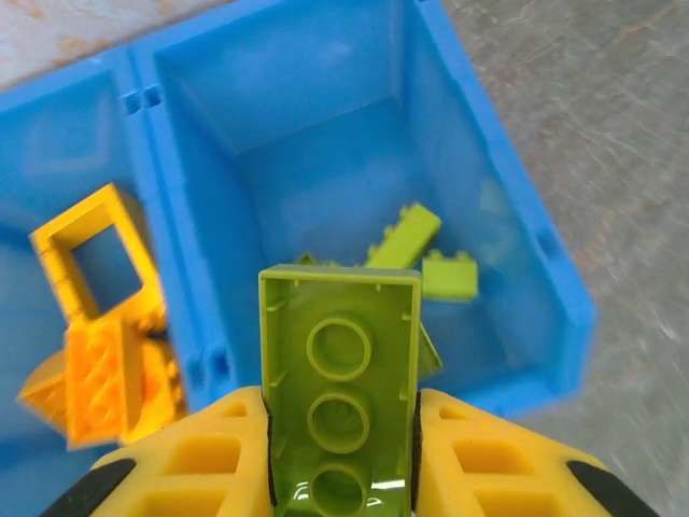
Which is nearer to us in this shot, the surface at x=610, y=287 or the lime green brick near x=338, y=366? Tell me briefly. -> The lime green brick near x=338, y=366 is closest.
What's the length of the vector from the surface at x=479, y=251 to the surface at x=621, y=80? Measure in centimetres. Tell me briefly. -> They're about 18.3 cm apart.
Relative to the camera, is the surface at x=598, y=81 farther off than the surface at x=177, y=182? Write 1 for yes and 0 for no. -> 1
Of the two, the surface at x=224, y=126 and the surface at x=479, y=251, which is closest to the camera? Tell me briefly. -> The surface at x=479, y=251 sits closer.
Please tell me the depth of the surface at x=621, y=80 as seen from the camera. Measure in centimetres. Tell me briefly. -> 29.9 cm, roughly.
